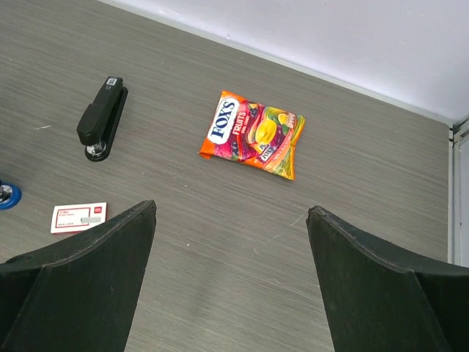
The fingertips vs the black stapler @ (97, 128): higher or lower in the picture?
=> lower
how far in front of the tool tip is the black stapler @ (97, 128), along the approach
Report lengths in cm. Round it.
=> 23
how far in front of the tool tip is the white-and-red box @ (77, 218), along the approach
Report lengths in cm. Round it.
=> 12
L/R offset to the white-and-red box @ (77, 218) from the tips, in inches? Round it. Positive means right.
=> -8
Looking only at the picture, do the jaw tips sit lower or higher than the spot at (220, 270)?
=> higher
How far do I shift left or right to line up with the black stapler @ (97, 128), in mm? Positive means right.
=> -196
